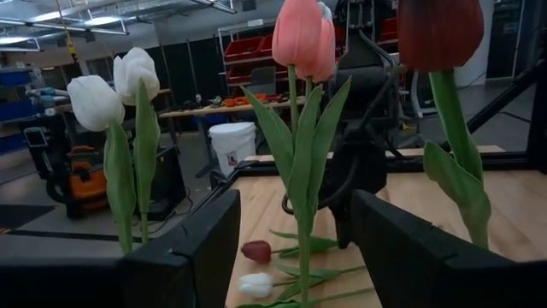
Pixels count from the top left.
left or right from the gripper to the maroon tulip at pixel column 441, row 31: right
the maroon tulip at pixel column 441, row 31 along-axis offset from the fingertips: 2 centimetres
